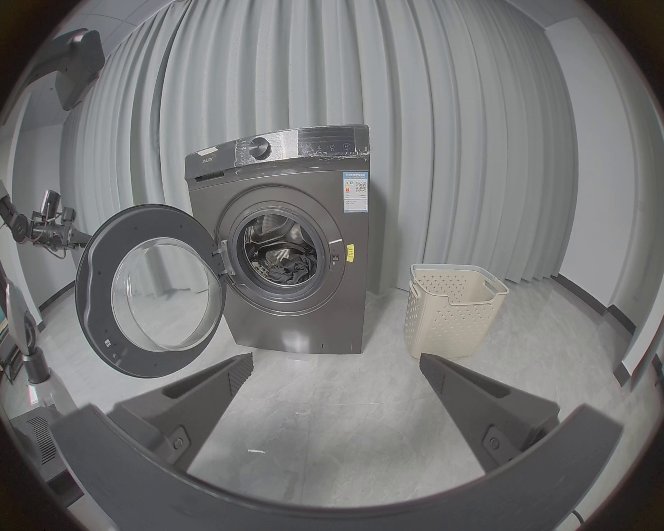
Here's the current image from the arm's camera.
Q: If I'm looking through this camera, how far away is the point at column 466, row 299 (inches)?
A: It's about 30.7 in away.
Q: Guess how far the point at column 403, row 233 is from the lens. (Unit: inches)
A: The camera is 41.7 in from the point at column 403, row 233.
Q: What's the depth of the point at column 308, row 375 in this frame (inches)?
A: About 25.9 in.
